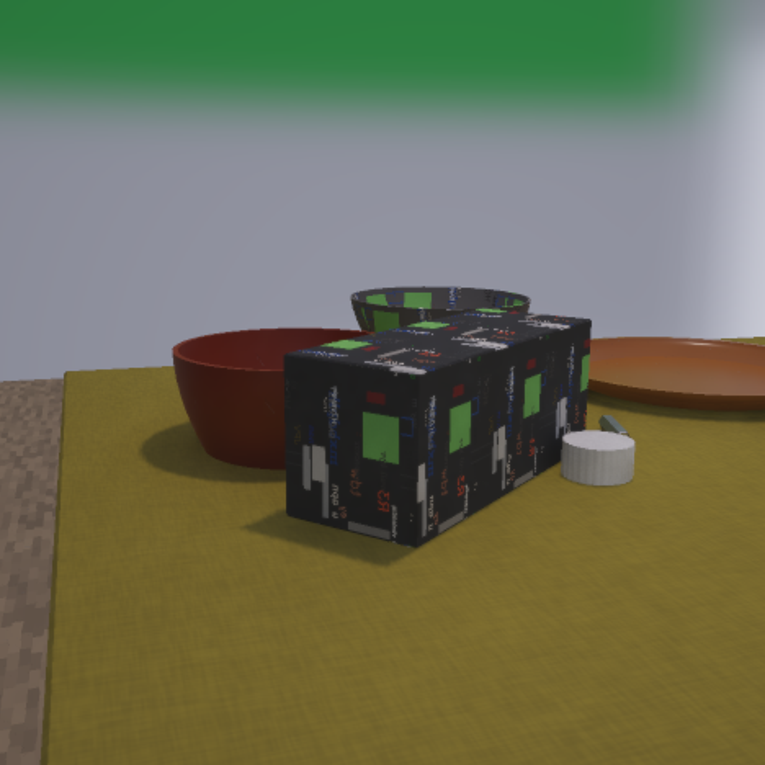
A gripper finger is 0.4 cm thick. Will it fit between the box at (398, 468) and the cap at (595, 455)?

yes

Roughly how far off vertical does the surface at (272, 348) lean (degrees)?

8 deg

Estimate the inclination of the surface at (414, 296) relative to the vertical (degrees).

15 deg

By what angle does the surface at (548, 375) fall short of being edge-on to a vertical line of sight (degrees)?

0 deg

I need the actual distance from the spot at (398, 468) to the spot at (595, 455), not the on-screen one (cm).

12.2 cm

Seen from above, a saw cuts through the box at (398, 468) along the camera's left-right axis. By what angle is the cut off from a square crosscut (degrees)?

34 deg

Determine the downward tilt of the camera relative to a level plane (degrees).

12 deg

